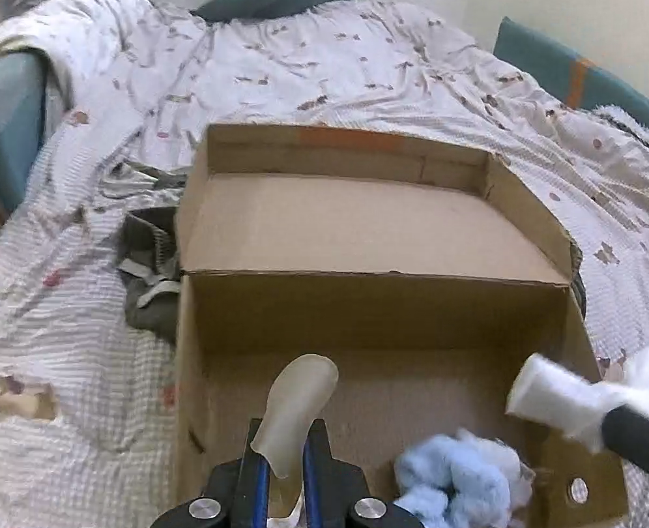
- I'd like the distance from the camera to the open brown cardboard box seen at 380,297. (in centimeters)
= 26.4
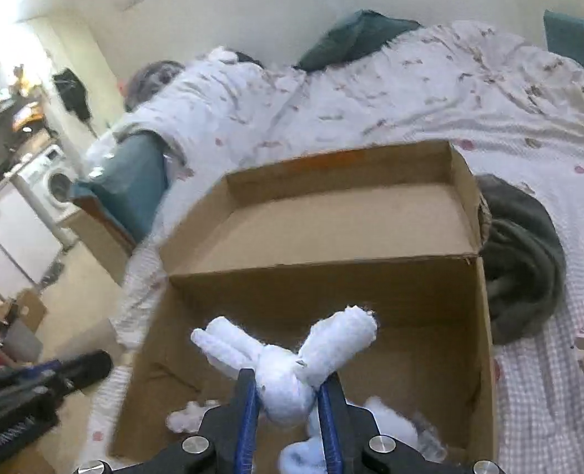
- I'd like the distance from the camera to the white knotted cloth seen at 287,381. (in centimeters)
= 10.8
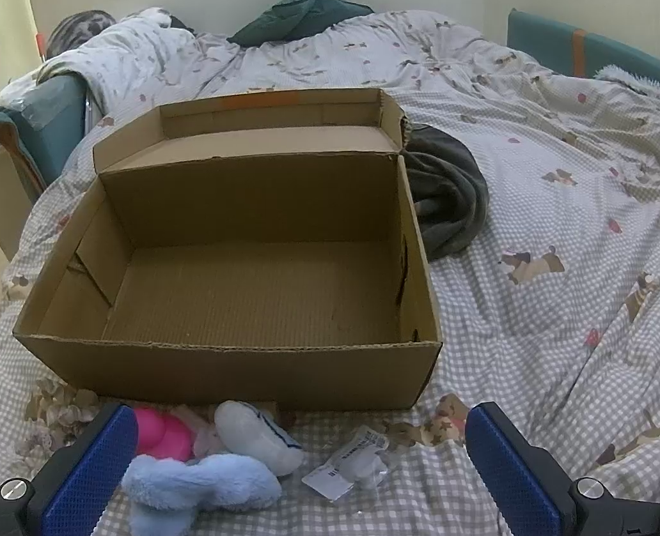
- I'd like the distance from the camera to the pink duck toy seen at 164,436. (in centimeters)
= 22.9
